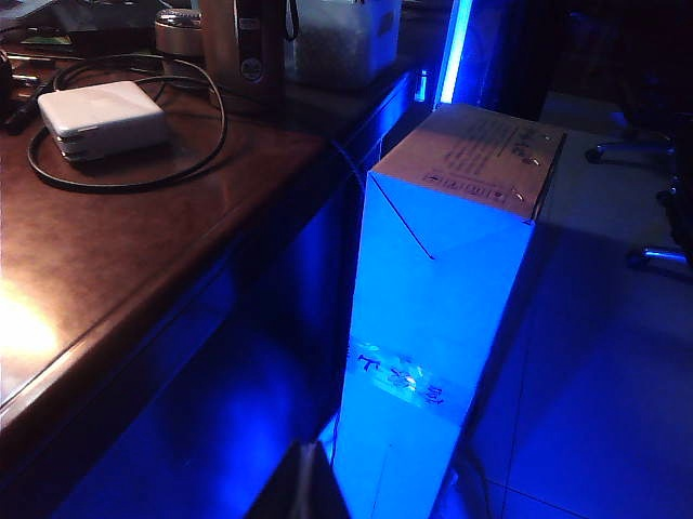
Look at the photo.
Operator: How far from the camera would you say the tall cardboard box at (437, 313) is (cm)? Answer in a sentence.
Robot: The estimated depth of the tall cardboard box at (437, 313) from the camera is 37 cm.
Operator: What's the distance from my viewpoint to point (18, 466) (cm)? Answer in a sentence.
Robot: The camera is separated from point (18, 466) by 20 cm.
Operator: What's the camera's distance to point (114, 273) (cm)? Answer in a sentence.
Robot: The distance from the camera to point (114, 273) is 28 cm.
